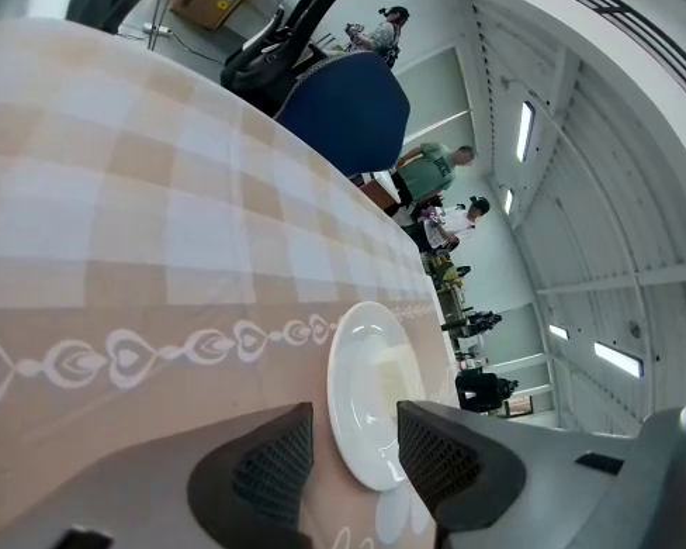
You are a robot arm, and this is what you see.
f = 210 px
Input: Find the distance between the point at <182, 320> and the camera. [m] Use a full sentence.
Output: Seen from the camera, the point at <182, 320> lies at a depth of 0.069 metres.
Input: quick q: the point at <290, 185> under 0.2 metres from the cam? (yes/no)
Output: Yes.
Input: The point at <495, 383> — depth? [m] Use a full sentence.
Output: The range from the camera to the point at <495, 383> is 2.184 metres.
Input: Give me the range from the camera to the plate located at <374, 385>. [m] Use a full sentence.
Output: In this image, the depth of the plate located at <374, 385> is roughly 0.157 metres.
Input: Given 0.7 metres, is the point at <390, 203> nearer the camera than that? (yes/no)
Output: No.
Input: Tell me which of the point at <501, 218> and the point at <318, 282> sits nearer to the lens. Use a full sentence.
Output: Of the point at <501, 218> and the point at <318, 282>, the one in front from the camera's view is the point at <318, 282>.
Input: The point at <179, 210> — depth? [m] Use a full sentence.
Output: From the lens, the point at <179, 210> is about 0.082 metres away.
